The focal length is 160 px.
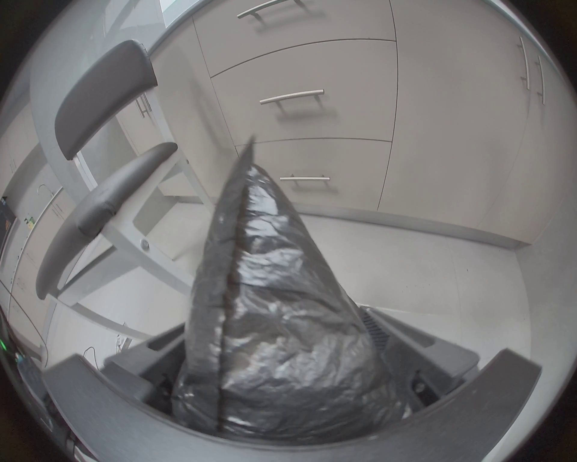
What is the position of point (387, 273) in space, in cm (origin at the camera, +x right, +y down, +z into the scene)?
(31.0, 13.2, 42.7)

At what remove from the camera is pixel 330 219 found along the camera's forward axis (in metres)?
0.625

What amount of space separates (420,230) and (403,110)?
1.497 ft

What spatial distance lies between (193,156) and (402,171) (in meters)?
0.738

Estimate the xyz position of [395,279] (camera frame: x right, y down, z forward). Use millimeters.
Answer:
(327, 148, 408)

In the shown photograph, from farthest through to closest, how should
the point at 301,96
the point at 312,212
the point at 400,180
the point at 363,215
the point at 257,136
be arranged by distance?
1. the point at 312,212
2. the point at 363,215
3. the point at 257,136
4. the point at 400,180
5. the point at 301,96

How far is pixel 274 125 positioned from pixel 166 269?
15.88 inches

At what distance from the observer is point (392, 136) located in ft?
0.918

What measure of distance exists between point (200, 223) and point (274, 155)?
0.575 meters

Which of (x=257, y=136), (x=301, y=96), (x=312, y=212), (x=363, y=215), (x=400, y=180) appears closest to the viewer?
(x=301, y=96)

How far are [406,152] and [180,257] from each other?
0.908 metres

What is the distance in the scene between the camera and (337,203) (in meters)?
0.495

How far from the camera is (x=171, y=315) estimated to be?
1.459 feet

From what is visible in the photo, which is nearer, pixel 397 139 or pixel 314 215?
pixel 397 139

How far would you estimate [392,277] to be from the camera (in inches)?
16.40

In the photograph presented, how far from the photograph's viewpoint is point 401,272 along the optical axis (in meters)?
0.416

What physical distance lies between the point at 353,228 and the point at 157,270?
0.590 meters

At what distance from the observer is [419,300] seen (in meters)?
0.346

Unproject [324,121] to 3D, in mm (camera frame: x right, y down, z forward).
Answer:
(86, -258, 316)

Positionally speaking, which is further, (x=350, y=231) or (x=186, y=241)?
(x=186, y=241)

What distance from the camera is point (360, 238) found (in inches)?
21.00

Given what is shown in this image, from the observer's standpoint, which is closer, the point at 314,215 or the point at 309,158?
the point at 309,158

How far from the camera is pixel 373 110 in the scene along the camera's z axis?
25.4cm
